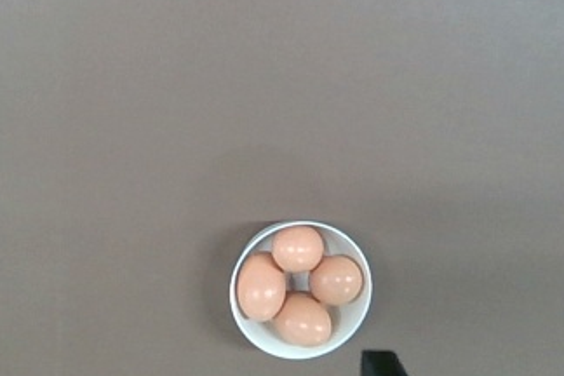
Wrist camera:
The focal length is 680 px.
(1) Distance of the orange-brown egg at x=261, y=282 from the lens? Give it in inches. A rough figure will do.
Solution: Roughly 22 in
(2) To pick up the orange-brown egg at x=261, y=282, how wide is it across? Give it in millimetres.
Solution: Roughly 40 mm
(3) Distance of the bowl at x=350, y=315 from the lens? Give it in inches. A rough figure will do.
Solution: Roughly 22 in
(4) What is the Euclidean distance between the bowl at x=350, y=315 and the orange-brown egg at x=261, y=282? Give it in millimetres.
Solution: Roughly 82 mm
